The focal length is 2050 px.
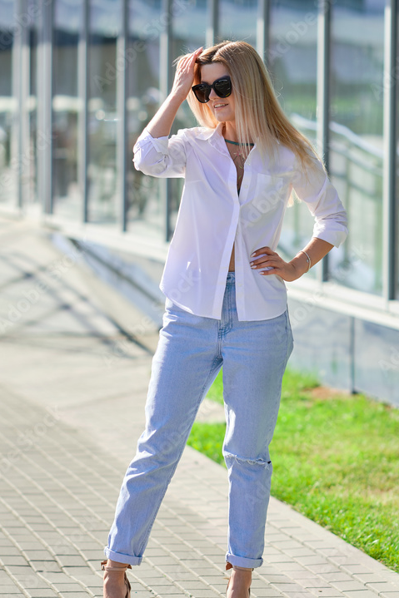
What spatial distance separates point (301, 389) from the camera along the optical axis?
14.7 metres

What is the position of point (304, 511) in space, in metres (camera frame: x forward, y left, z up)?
(9.56, -0.49, -1.00)

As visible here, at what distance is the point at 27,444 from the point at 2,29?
17.4 meters

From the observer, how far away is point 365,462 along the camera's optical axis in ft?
36.1

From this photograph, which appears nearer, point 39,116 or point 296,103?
point 296,103

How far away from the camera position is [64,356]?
1710 centimetres

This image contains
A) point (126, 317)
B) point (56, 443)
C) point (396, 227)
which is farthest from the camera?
point (126, 317)

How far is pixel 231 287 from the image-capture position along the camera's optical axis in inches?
262

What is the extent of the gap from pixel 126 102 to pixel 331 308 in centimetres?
729

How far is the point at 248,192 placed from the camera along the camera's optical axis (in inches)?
260

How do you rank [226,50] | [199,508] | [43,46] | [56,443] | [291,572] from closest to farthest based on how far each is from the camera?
1. [226,50]
2. [291,572]
3. [199,508]
4. [56,443]
5. [43,46]

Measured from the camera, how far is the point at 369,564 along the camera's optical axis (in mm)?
8327

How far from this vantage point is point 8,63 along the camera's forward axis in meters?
28.5

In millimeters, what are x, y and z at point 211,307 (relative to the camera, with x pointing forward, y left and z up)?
(6580, -38, -27)

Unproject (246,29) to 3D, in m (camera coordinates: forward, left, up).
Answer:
(17.32, -0.39, 2.28)

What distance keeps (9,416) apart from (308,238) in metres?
4.14

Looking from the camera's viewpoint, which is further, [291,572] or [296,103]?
[296,103]

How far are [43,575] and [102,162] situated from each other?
1541 centimetres

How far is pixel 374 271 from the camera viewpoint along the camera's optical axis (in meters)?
14.9

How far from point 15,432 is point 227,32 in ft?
21.4

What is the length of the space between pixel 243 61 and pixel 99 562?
8.33ft

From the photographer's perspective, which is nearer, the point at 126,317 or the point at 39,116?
the point at 126,317

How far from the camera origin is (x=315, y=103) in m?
15.8
